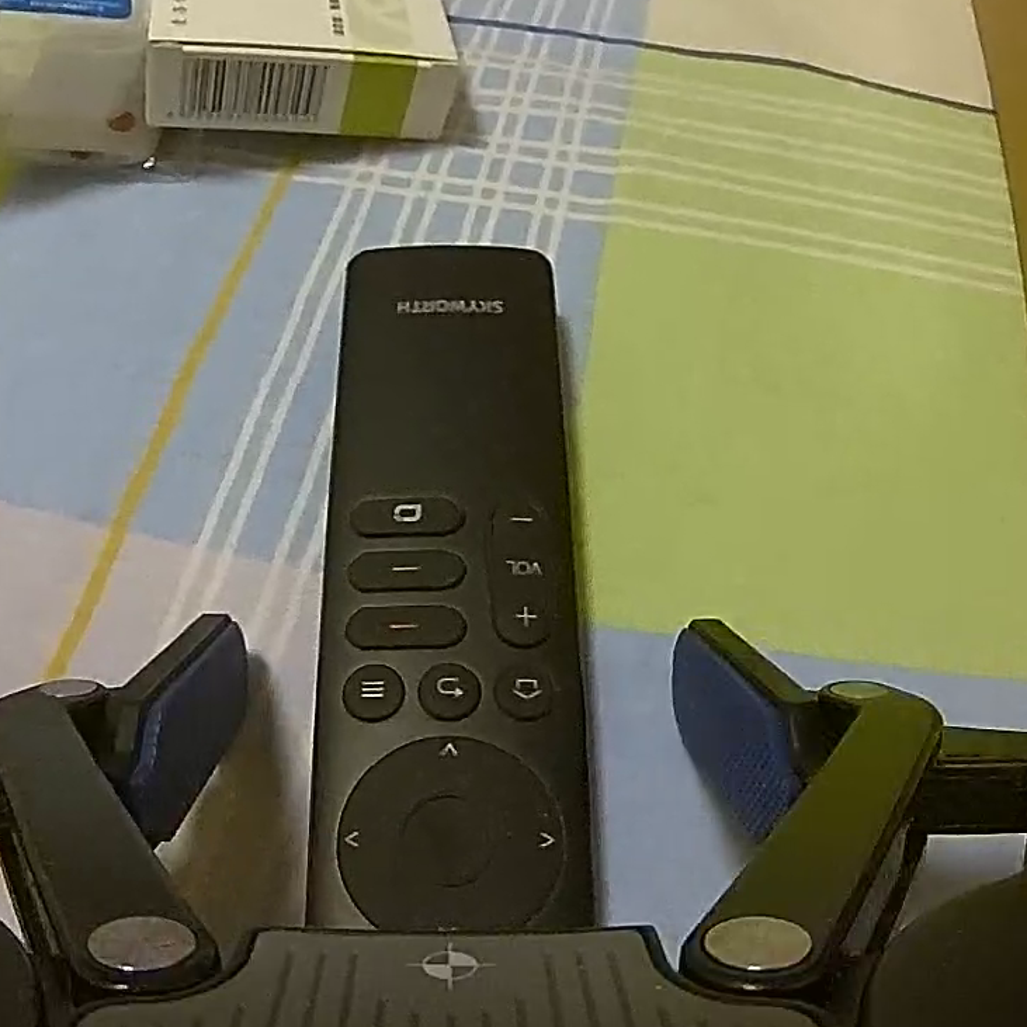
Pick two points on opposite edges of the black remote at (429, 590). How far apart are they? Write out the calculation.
True size ≈ 3.6 cm
Endpoints: (323, 590), (578, 590)
Size in the image = 578 - 323 = 255 px
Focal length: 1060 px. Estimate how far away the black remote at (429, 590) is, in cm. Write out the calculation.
Distance from the camera = focal length × true size / size in the image = 1060 × 3.6 / 255 = 15.0 cm
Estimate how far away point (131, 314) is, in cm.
21.3
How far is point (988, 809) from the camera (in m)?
0.077
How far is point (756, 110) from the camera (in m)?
0.256
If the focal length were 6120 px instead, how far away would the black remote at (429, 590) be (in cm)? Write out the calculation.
Distance from the camera = focal length × true size / size in the image = 6120 × 3.6 / 255 = 86.4 cm
